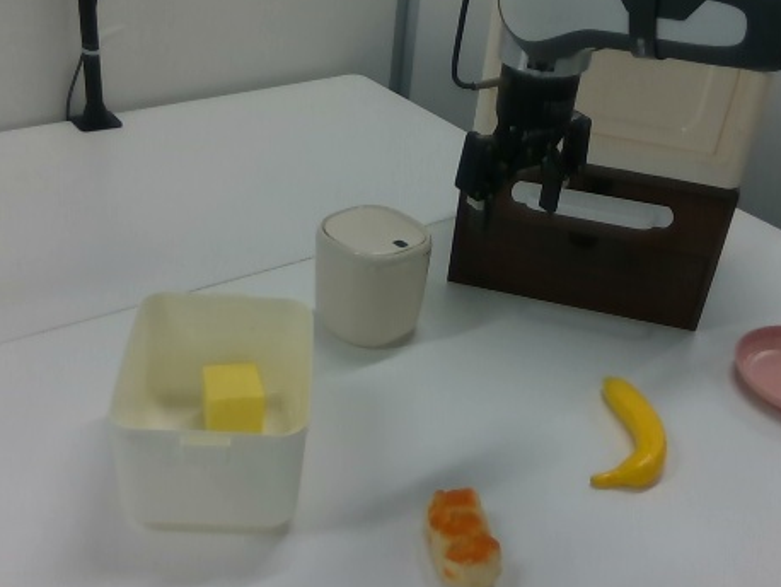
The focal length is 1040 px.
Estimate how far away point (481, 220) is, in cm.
104.3
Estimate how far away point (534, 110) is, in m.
0.97
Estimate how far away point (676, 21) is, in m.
0.72
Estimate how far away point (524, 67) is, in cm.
94.5
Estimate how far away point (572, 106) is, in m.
0.98
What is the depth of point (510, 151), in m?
1.00
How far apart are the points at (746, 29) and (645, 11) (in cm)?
7.6
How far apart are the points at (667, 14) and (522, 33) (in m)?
0.13
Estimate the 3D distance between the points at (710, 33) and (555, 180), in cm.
37.4
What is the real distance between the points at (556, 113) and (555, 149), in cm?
5.8
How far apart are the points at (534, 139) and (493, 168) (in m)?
0.05
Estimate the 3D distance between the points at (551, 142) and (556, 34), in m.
0.23
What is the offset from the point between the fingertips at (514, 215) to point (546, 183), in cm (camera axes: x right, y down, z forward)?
3.5, -3.5, 1.1
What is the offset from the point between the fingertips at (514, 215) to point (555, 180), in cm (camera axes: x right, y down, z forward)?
4.2, -3.7, -0.2
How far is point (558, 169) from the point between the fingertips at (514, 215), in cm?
6.6
